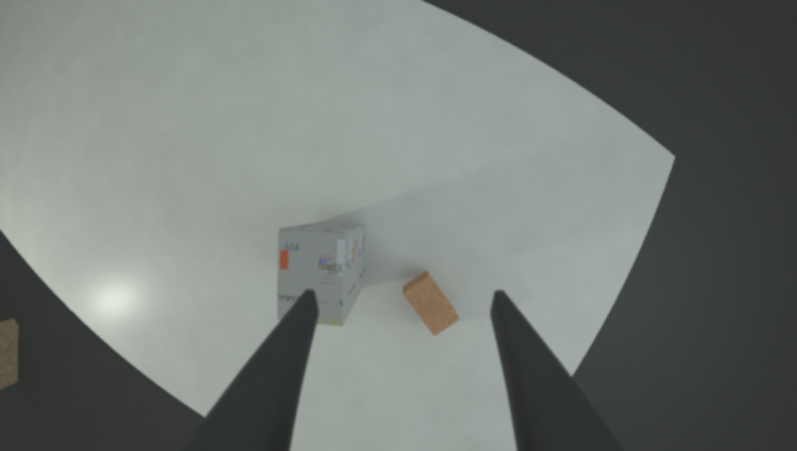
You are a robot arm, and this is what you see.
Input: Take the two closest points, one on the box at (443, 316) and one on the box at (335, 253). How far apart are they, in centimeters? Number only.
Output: 5.1
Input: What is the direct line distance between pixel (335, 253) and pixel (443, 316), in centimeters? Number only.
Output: 18.2
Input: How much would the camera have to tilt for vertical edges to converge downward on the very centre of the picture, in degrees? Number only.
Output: 3
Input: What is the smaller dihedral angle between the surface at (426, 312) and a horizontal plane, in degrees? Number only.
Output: 0
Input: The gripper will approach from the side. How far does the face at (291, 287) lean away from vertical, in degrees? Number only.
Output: 90
